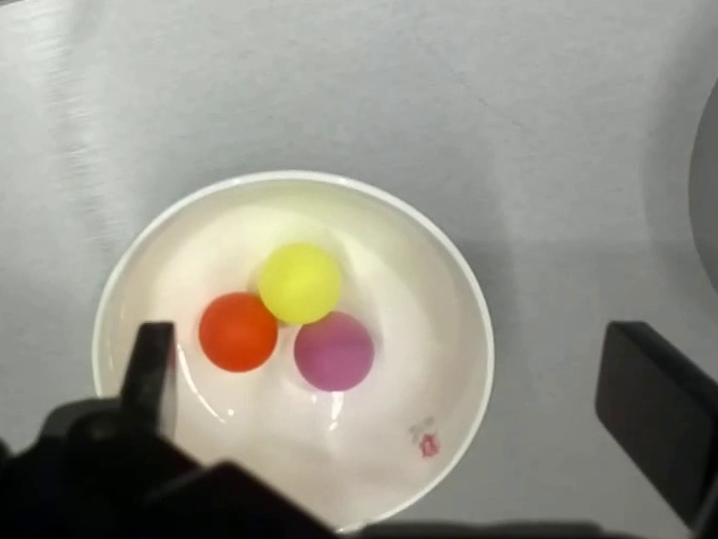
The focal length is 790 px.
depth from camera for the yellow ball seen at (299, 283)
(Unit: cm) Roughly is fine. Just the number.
37
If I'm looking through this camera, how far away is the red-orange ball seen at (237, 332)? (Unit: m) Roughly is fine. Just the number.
0.37
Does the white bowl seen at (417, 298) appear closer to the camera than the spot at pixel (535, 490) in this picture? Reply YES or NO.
YES
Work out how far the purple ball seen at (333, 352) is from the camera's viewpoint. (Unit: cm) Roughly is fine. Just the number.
37
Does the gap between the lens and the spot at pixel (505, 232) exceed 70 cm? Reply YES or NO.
NO
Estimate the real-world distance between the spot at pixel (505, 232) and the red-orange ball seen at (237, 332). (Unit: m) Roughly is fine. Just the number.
0.14
